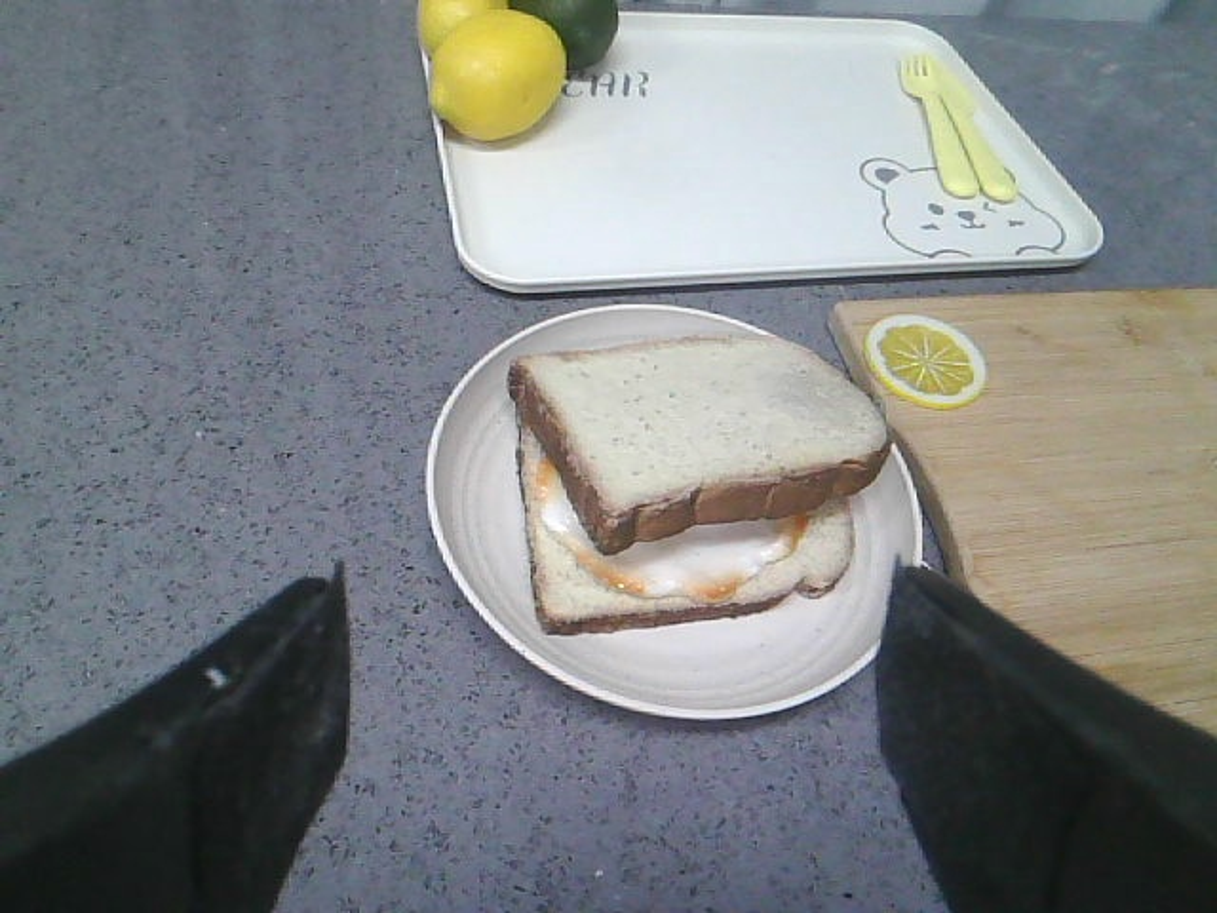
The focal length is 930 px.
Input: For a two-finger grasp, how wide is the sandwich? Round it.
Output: 14 cm
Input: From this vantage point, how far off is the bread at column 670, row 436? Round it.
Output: 35 cm
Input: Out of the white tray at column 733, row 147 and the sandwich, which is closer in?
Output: The sandwich
